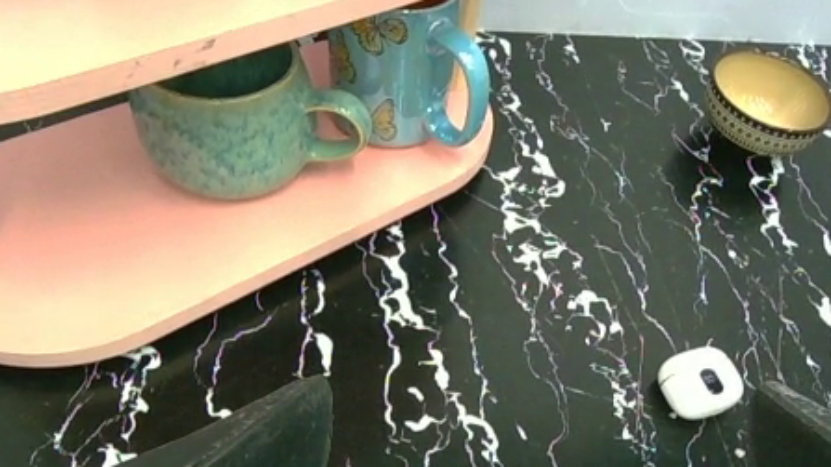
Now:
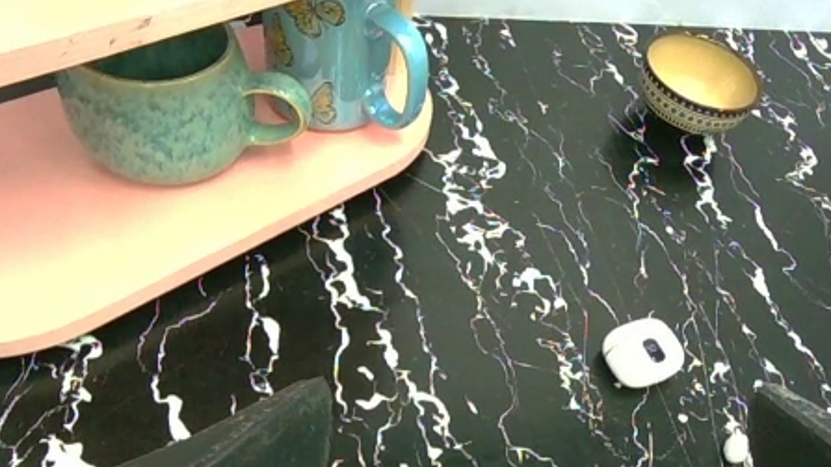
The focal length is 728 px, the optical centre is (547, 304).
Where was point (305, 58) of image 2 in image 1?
[368, 75]
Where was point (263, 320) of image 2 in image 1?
[316, 337]
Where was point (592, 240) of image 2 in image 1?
[651, 263]
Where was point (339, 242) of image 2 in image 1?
[395, 259]
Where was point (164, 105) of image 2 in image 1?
[228, 122]
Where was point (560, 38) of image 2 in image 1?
[625, 54]
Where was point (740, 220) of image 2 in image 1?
[807, 245]
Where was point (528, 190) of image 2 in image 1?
[587, 210]
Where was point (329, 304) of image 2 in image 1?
[383, 321]
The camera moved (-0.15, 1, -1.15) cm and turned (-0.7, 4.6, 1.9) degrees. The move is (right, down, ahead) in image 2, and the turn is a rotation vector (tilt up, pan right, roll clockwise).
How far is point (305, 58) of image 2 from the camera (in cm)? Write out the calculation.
In image 1: (368, 75)
Lens distortion: small
Without the rotation = (368, 75) rotated by (0.7, -4.6, -1.9) degrees = (296, 67)
Disparity in x = 296 - 305 = -9 px, too small to triangulate
Depth ≈ 46.9 cm
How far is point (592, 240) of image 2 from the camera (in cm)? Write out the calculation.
In image 1: (651, 263)
Lens distortion: small
Without the rotation = (651, 263) rotated by (0.7, -4.6, -1.9) degrees = (590, 252)
Disparity in y = 252 - 240 = 12 px
Pixels from centre = 252 - 304 = -52 px
Depth = (focal length × move down - pixels from centre × move ahead) / disparity = (728 × 1 - (-52) × (-1.15)) / 12 = (728 - 59.8) / 12 = 668.2 / 12 = 55.7 cm
